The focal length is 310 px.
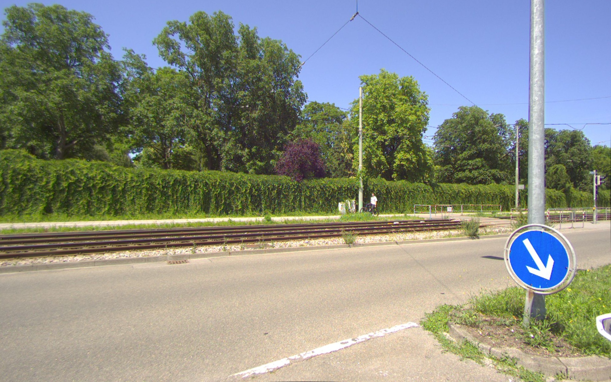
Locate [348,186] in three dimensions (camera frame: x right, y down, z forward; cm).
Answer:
(349, -60, 2658)

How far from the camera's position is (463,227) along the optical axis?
12.3 meters

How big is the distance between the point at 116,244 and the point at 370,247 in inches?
315

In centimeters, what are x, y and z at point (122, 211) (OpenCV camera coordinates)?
(-1055, 100, 1790)

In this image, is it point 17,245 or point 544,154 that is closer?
point 17,245

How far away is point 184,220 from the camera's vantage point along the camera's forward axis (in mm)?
15576

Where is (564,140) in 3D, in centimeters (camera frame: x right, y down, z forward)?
(4606, -915, 5616)

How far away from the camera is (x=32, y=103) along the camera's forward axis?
1859 cm

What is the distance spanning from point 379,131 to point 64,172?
27.9 metres

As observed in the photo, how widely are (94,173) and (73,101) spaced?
730 centimetres

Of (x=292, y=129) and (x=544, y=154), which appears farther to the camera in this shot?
(x=544, y=154)

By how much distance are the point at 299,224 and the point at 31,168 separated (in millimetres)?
13942

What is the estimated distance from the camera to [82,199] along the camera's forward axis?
16899 mm

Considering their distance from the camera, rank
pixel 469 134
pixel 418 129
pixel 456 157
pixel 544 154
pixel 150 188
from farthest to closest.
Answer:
pixel 544 154, pixel 456 157, pixel 469 134, pixel 418 129, pixel 150 188

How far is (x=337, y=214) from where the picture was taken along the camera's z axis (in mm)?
20727

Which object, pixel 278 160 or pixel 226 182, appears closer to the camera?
pixel 226 182

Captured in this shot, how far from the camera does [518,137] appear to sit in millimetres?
39649

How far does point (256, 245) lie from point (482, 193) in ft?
117

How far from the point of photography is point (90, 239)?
10.7 metres

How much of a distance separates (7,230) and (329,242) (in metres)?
12.0

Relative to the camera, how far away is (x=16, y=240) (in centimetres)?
996

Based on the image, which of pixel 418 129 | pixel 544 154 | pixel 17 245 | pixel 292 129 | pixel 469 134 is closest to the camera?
pixel 17 245

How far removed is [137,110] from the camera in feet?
76.1
